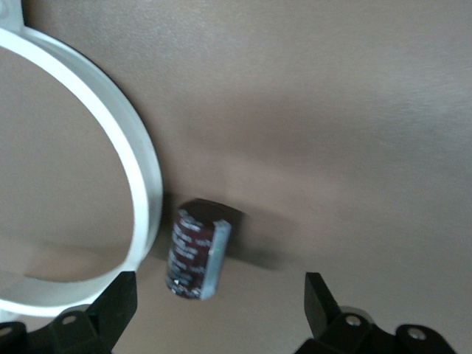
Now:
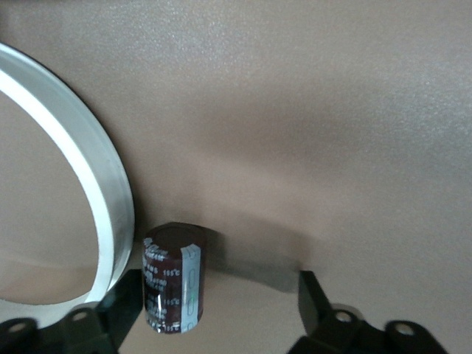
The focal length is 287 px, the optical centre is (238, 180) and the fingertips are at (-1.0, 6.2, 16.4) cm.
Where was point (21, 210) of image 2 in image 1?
[56, 191]
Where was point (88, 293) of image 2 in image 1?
[117, 268]
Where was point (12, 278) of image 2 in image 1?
[43, 257]
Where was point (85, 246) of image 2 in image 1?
[116, 225]
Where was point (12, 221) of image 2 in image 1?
[47, 202]
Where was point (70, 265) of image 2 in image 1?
[101, 243]
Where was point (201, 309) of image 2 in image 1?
[218, 281]
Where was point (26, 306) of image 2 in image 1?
[56, 283]
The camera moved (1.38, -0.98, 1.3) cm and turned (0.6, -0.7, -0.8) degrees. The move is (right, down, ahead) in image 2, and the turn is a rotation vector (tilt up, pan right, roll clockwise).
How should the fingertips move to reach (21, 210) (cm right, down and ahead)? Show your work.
Same point in image 1: (56, 191)
Lens distortion: small
Corrected for the turn = (56, 191) rotated by (-0.6, 0.7, 0.8) degrees = (61, 191)
Parallax in x = 61 - 21 = 40 px
Pixels from centre = 61 - 238 = -177 px
Depth = (focal length * move right - pixels from centre * move ahead) / parallax = (287 * 1.38 - (-177) * 1.3) / 40 = (396.06 - (-230.1)) / 40 = 626.16 / 40 = 15.7 cm
Right of the camera = (x - centre x) * depth / focal length = (21 - 238) * 15.7 / 287 = -11.9 cm
Down from the camera = (y - centre y) * depth / focal length = (210 - 180) * 15.7 / 287 = 1.6 cm
From the fingertips = (right, down, depth) - fingertips = (-11.9, 1.6, 15.7) - (-1.0, 6.2, 16.4) = (-10.9, -4.6, -0.7) cm
Between the fingers? no
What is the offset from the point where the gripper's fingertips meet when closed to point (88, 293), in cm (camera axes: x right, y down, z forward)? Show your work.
Same point in image 1: (117, 268)
Lens distortion: small
Corrected for the turn = (117, 268) rotated by (-0.6, 0.7, 0.8) degrees = (119, 269)
Parallax in x = 119 - 88 = 31 px
Pixels from centre = 119 - 238 = -119 px
Depth = (focal length * move right - pixels from centre * move ahead) / parallax = (287 * 1.38 - (-119) * 1.3) / 31 = (396.06 - (-154.7)) / 31 = 550.76 / 31 = 17.8 cm
Right of the camera = (x - centre x) * depth / focal length = (88 - 238) * 17.8 / 287 = -9.3 cm
Down from the camera = (y - centre y) * depth / focal length = (293 - 180) * 17.8 / 287 = 7.0 cm
From the fingertips = (right, down, depth) - fingertips = (-9.3, 7.0, 17.8) - (-1.0, 6.2, 16.4) = (-8.3, 0.8, 1.4) cm
Between the fingers? no
